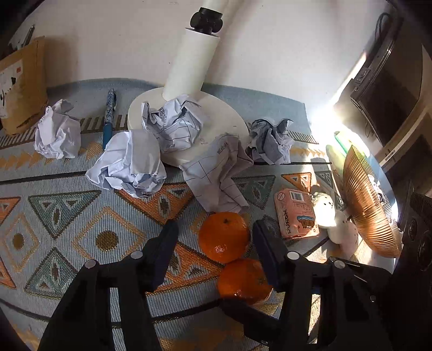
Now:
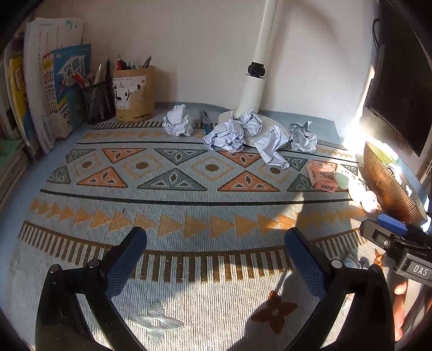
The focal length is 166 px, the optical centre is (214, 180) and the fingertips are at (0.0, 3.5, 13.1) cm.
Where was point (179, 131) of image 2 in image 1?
[57, 155]
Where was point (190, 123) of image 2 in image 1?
[74, 132]
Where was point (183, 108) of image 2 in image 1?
[53, 113]
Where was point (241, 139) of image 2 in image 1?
[155, 175]
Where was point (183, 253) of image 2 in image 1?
out of view
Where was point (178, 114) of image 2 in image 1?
[47, 127]
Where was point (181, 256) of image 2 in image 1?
out of view
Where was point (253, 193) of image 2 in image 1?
[184, 293]
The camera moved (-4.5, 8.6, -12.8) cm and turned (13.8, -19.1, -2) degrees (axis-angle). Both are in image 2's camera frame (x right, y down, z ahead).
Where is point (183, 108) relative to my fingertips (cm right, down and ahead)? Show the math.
In image 1: (53, 113)
Lens distortion: too large to triangulate
Depth by eye ≈ 25.6 cm
Right of the camera ≈ -5.1 cm
Down from the camera ≈ -12.1 cm
Offset = (right, down, depth) − fingertips = (-5.1, -12.1, 25.6) − (0.0, 3.5, 13.1) = (-5.1, -15.6, 12.5) cm
Between the fingers? no
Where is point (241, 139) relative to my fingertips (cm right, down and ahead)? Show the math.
In image 1: (155, 175)
Lens distortion: small
Without the rotation = (155, 175) rotated by (-13.8, 19.1, 2) degrees = (212, 214)
Parallax in y = 214 − 139 = 75 px
Pixels from centre = 214 − 180 = 34 px
Depth = (focal length × move down − pixels from centre × move ahead) ÷ parallax = (166 × 8.6 − 34 × (-12.8)) ÷ 75 = (1427.6 − (-435.2)) ÷ 75 = 1862.8 ÷ 75 = 24.8 cm
Right of the camera ≈ 4.2 cm
Down from the camera ≈ -6.3 cm
Offset = (right, down, depth) − fingertips = (4.2, -6.3, 24.8) − (0.0, 3.5, 13.1) = (4.2, -9.8, 11.7) cm
Between the fingers? no
